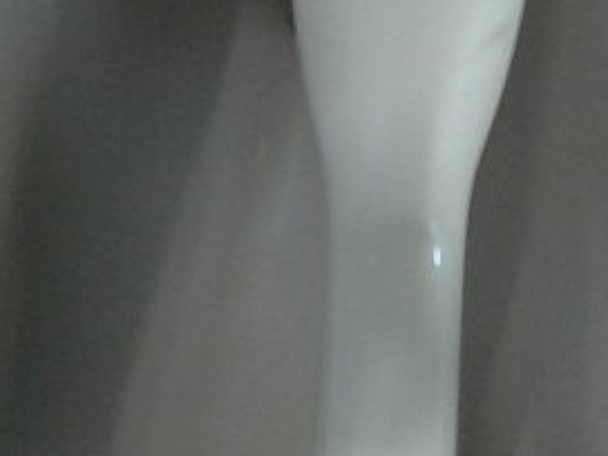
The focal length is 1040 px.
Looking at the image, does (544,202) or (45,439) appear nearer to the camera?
(544,202)

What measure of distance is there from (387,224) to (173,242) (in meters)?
0.080

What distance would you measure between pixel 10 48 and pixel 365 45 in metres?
0.095

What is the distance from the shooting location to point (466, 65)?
158 millimetres

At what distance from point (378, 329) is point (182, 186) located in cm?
7.7

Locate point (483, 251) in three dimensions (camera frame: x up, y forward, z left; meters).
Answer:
(-0.005, 0.226, -0.039)

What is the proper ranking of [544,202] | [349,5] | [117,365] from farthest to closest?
[117,365] → [544,202] → [349,5]

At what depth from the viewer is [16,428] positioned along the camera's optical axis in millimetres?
249

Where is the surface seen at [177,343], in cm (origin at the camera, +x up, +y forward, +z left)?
(-2.6, 23.9, 2.9)

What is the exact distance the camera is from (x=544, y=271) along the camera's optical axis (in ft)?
0.742

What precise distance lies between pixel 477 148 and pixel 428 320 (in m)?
0.029

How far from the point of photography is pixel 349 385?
166 millimetres

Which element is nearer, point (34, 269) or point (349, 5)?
point (349, 5)

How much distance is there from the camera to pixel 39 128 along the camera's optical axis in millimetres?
225

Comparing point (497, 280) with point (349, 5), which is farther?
point (497, 280)

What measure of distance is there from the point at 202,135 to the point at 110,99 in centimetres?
2.1

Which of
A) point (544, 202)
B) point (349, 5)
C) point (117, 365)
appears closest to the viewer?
point (349, 5)

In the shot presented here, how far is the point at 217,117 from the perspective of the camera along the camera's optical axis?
0.221 metres

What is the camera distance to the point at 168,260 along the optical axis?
0.232 m

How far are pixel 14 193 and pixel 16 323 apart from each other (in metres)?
0.031

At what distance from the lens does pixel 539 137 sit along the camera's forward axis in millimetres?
216

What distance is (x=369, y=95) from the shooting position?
15.9 centimetres

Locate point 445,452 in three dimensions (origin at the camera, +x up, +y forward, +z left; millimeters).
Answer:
(-36, 170, -23)
